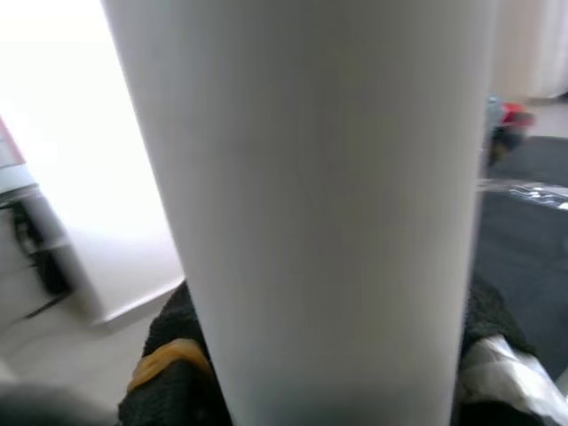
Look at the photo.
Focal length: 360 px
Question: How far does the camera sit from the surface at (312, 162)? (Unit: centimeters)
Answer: 4.4 cm

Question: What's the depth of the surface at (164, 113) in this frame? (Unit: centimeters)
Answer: 4.7 cm

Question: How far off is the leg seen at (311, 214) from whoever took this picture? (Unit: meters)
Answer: 0.047 m

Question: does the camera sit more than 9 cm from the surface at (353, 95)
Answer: no

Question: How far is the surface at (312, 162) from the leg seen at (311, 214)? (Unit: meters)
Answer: 0.007 m

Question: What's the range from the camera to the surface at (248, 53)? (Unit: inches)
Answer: 1.5 in

